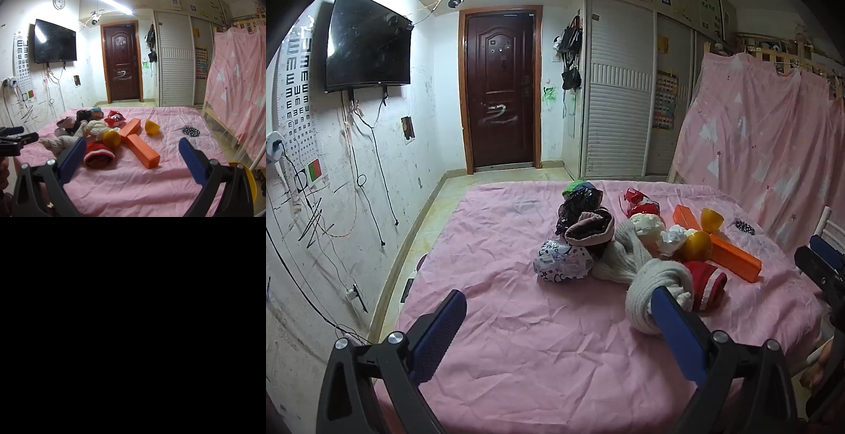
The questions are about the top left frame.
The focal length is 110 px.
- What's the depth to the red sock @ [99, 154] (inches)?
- approximately 7.3in
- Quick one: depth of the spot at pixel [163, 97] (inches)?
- approximately 83.0in
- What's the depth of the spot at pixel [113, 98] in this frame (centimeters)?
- approximately 284.9cm
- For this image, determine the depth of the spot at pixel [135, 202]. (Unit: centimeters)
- approximately 11.3cm
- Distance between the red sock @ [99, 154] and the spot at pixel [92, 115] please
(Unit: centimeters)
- approximately 20.9cm
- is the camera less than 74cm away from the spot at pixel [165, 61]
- nope
